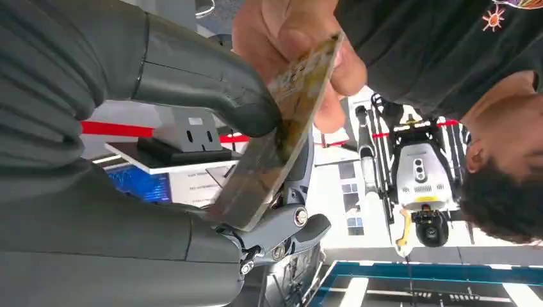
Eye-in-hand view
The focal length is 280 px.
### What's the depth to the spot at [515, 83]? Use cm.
51.8 centimetres

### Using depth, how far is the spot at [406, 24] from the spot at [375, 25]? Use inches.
2.2 inches

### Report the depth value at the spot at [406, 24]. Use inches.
20.2 inches

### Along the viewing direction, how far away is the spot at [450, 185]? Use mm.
1403 millimetres

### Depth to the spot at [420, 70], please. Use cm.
54.3 centimetres

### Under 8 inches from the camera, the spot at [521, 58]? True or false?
false

